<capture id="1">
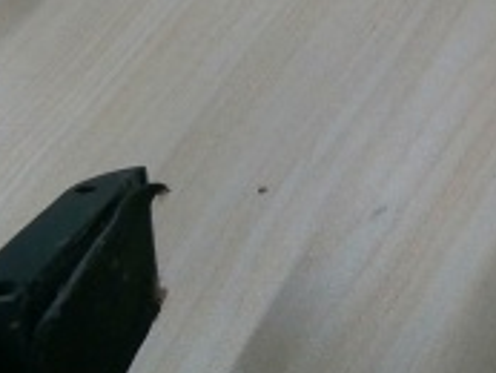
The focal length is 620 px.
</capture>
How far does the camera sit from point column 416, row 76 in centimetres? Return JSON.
{"value_cm": 14.4}
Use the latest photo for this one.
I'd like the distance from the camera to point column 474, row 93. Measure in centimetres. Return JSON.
{"value_cm": 13.8}
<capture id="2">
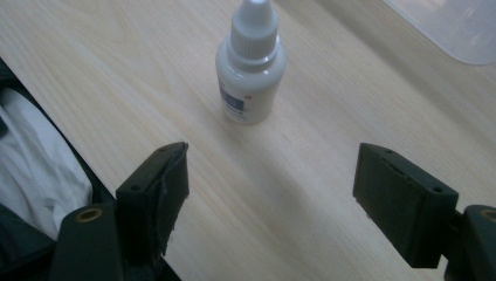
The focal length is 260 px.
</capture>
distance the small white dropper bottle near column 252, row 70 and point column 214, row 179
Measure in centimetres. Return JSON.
{"value_cm": 7.0}
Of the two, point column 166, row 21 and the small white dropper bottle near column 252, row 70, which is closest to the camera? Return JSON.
{"value": "small white dropper bottle near column 252, row 70"}
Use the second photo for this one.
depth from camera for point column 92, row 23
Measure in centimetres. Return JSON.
{"value_cm": 16.7}
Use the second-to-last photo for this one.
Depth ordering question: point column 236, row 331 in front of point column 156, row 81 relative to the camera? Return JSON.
{"value": true}
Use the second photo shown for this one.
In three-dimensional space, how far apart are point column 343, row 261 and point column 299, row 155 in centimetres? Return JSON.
{"value_cm": 6.2}
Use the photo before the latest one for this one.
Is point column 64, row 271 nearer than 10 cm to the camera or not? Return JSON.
{"value": true}
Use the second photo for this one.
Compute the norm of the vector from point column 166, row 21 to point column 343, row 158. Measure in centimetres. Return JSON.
{"value_cm": 14.3}
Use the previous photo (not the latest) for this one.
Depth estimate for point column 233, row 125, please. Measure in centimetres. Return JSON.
{"value_cm": 15.3}
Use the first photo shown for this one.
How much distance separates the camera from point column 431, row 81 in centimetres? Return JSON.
{"value_cm": 14.2}
